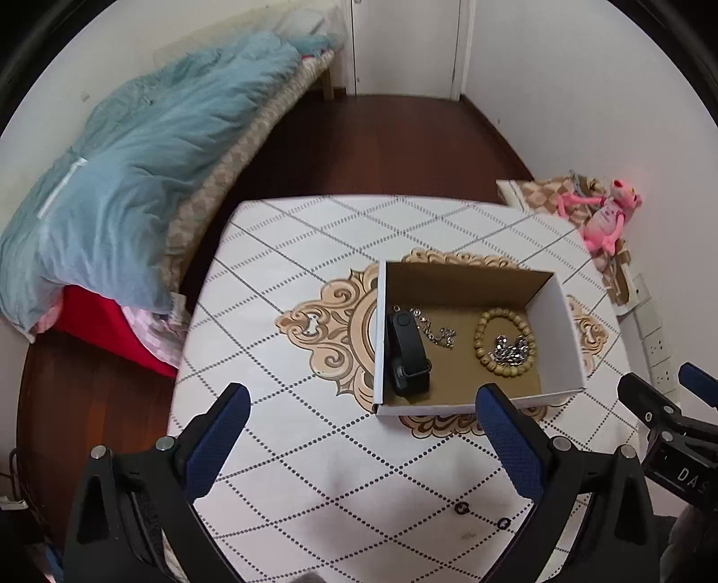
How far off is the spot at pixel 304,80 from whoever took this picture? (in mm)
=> roughly 871 millimetres
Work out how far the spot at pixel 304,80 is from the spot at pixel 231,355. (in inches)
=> roughly 46.9 inches
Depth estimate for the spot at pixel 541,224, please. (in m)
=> roughly 0.351 metres
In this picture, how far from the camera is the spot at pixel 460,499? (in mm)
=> roughly 187 millimetres
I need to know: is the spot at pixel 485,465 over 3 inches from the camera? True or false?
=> true
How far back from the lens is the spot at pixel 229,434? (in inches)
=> roughly 3.4 inches
